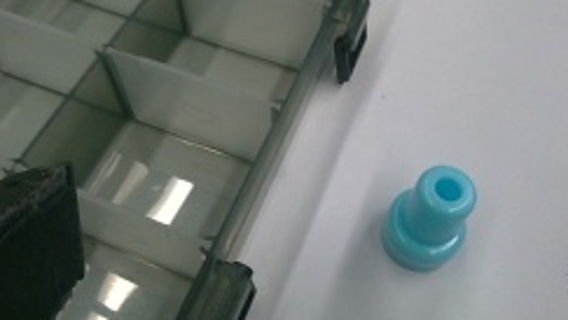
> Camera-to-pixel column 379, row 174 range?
19.5 centimetres
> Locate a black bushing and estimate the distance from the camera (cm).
This image doesn't seem to have a black bushing in it.
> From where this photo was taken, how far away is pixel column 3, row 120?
20.1 centimetres
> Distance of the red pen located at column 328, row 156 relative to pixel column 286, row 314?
This image doesn't seem to have a red pen in it.
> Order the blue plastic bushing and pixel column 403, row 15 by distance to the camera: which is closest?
the blue plastic bushing
